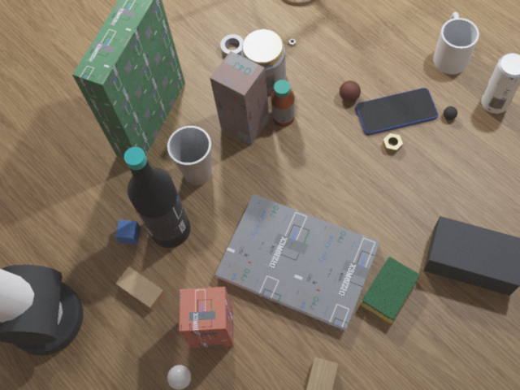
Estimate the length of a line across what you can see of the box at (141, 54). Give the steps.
Actual span ~ 23.7 cm
Edges: (101, 129), (165, 12)
Span in pixels = sqrt((165 - 101)**2 + (129 - 12)**2) = 133 px
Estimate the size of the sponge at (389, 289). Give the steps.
Actual span ~ 10.0 cm
Edges: (375, 313), (404, 265)
Span in pixels = sqrt((404 - 375)**2 + (313 - 265)**2) = 56 px
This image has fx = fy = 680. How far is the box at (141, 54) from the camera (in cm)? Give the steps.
Depth = focal length * actual span / span in pixels = 680 * 23.7 / 133 = 121.2 cm
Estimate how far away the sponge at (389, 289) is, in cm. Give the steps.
Depth = focal length * actual span / span in pixels = 680 * 10.0 / 56 = 121.4 cm
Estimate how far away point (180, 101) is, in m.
1.39
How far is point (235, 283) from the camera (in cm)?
121.1
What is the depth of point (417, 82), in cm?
137.1
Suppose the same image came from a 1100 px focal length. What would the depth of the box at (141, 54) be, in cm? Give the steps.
Depth = focal length * actual span / span in pixels = 1100 * 23.7 / 133 = 196.0 cm
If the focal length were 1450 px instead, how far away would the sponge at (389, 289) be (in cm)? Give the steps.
Depth = focal length * actual span / span in pixels = 1450 * 10.0 / 56 = 258.9 cm
